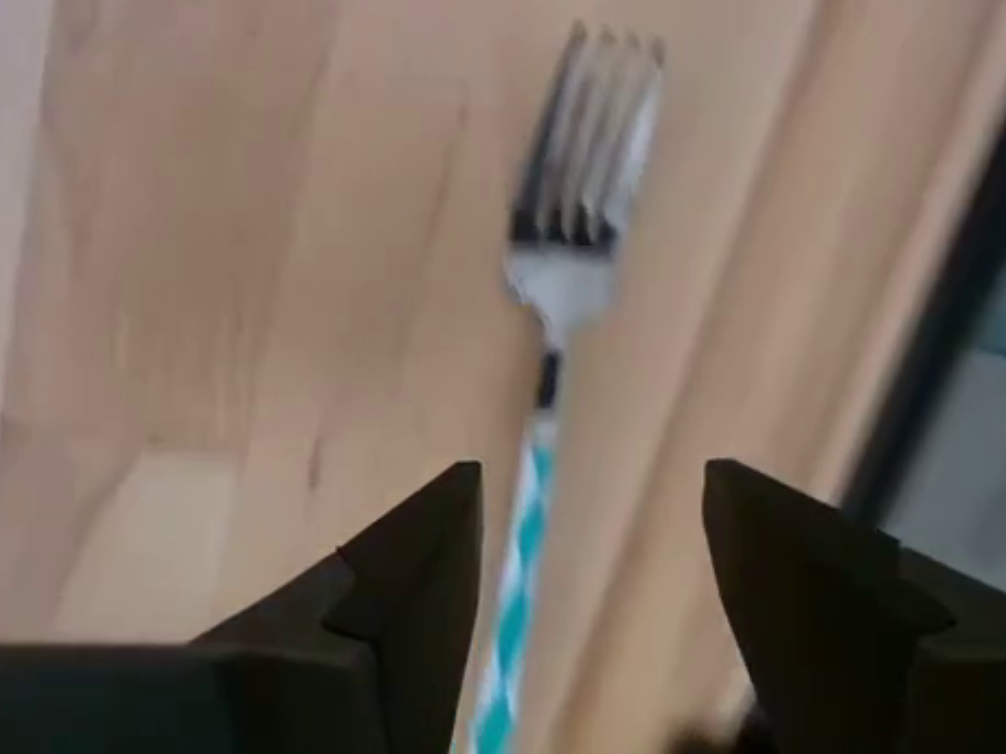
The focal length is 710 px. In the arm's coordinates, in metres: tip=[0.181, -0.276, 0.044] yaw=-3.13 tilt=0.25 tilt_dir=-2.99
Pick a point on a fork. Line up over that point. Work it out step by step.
Fork: at (573, 209)
Spot straight below the gripper: (521, 385)
Error right in the picture ≈ 0.011 m
Error up in the picture ≈ 0.038 m
Picture right, in the arm's axes = (cos(yaw), sin(yaw)) = (cos(-3.13), sin(-3.13)) = (-1.000, -0.012)
Picture up, in the arm's axes = (-sin(yaw), cos(yaw)) = (0.012, -1.000)
Move = error right × picture right + error up × picture up = 0.011 × (-1.000, -0.012) + 0.038 × (0.012, -1.000) = (-0.011, -0.038) m
Goal = tip + move = (0.181, -0.276) + (-0.011, -0.038) = (0.170, -0.314) m
Length of the move = √((-0.011)² + (-0.038)²) = 0.040 m
Lined up before moving (within 0.02 m)? 0.040 ≥ 0.02, so no
